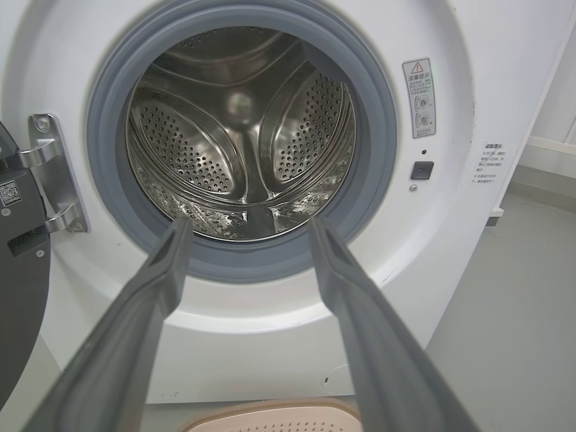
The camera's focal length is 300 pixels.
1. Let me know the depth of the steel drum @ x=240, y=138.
26.9 inches
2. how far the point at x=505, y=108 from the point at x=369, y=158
5.5 inches
